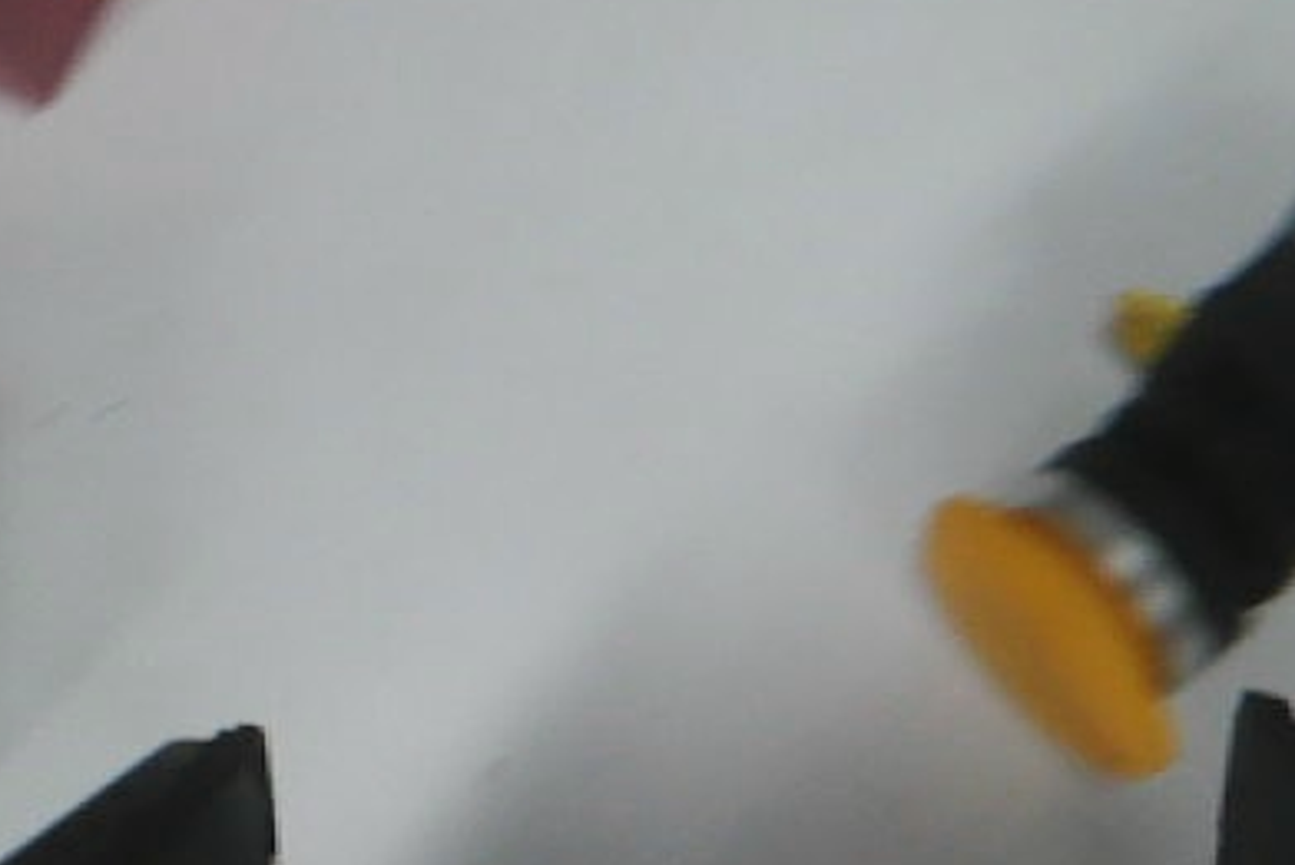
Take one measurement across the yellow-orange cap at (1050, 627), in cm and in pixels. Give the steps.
True size ≈ 3.6 cm
Opposite edges: (935, 512), (1174, 751)
Size in the image = √((1174 − 935)² + (751 − 512)²) = 338 px
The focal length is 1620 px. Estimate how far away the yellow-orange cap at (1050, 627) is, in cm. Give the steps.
Distance = focal length × true size ÷ size in the image = 1620 × 3.6 ÷ 338 = 17.3 cm
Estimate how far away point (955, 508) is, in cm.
17.8
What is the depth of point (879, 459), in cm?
21.1
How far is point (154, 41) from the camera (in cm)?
23.4
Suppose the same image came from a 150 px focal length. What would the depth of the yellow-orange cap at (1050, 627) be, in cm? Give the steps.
Distance = focal length × true size ÷ size in the image = 150 × 3.6 ÷ 338 = 1.6 cm
